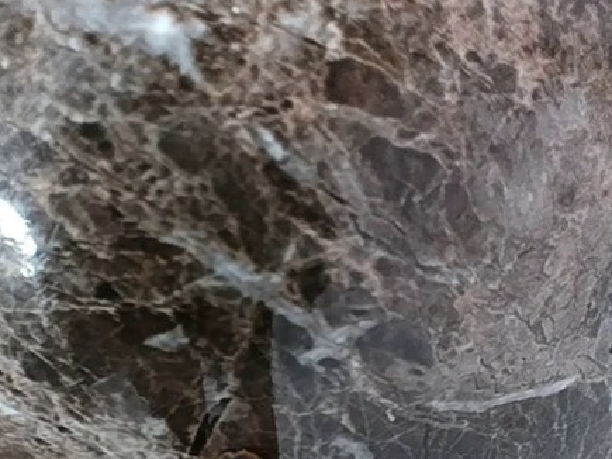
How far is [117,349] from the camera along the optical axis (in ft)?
0.222

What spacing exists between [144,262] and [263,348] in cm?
2.4

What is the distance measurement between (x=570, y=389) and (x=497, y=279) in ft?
0.161

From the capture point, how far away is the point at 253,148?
0.194ft

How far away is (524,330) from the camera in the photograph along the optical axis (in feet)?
0.283

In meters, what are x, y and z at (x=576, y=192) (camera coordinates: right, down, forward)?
(0.047, -0.007, 0.074)

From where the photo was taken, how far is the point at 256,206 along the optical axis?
0.205 ft

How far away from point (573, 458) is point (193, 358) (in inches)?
4.80

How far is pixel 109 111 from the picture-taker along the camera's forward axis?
0.173 ft

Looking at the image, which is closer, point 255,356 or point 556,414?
point 255,356

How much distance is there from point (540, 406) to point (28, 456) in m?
0.113

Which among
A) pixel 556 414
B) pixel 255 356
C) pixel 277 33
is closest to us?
pixel 277 33

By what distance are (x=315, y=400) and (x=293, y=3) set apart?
0.063 meters

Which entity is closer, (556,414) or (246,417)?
(246,417)

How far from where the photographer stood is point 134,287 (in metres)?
0.064

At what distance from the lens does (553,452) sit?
0.115 meters

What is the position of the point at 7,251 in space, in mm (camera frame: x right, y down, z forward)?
(-40, 3, 57)

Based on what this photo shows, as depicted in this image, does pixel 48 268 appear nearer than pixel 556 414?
Yes

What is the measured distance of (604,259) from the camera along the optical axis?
84mm

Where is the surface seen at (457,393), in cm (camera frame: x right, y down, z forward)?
(3.1, 3.2, 9.0)

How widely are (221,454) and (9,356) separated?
0.043 meters

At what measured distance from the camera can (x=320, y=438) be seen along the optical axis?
3.41 inches

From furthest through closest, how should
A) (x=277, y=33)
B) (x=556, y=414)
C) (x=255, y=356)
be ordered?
(x=556, y=414), (x=255, y=356), (x=277, y=33)
